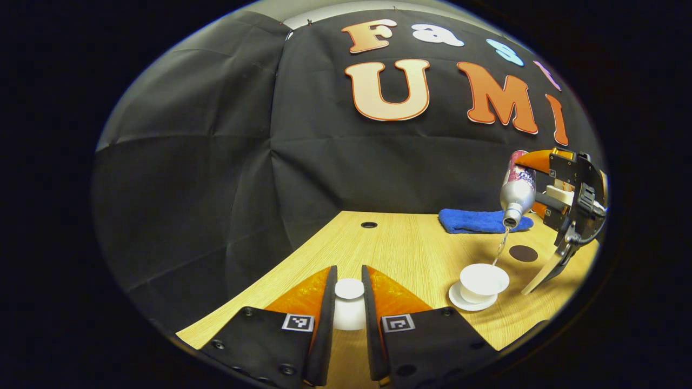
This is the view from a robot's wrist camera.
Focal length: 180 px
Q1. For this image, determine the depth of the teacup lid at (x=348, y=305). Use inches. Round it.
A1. about 4in

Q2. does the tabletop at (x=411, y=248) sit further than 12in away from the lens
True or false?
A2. true

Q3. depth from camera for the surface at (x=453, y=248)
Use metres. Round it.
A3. about 0.36m

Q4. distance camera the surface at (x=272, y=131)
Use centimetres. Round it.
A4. about 58cm

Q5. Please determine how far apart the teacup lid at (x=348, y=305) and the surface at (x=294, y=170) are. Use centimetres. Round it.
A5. about 62cm

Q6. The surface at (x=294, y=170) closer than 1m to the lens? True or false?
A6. true

